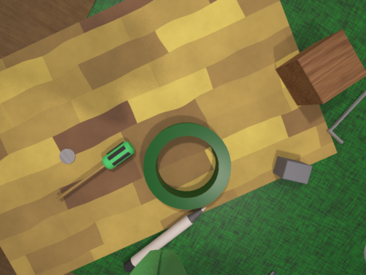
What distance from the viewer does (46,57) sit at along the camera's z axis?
280 millimetres

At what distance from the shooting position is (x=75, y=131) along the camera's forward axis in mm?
290

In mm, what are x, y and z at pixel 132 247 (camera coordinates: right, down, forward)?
(-68, 148, 310)

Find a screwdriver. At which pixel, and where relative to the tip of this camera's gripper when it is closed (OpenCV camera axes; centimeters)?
(108,162), offset (-7.9, -3.3, 15.1)

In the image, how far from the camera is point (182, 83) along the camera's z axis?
287 millimetres

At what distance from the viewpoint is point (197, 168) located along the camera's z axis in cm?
30.0

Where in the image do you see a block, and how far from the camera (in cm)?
[292,169], 27.3 cm

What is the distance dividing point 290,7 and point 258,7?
0.130 ft

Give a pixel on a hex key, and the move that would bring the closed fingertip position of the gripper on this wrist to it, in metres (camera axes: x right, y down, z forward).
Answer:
(342, 116), offset (0.216, -0.089, 0.168)

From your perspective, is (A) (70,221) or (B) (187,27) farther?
(A) (70,221)

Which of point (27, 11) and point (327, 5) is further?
point (27, 11)

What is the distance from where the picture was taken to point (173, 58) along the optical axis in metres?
0.284

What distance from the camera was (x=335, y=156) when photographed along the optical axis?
0.303 m

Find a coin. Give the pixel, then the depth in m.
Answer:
(67, 156), 0.292 m

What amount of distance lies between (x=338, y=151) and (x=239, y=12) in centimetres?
22.1

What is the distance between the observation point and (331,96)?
0.239 metres

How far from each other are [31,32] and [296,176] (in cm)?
133.8

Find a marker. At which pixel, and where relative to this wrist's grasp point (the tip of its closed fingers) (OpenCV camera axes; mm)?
[163,239], offset (-14, 68, 171)

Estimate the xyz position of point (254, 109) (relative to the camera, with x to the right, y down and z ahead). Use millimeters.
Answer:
(91, -36, 293)

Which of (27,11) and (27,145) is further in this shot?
(27,11)

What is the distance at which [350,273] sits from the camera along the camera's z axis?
322 millimetres

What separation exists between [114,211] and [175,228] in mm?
84
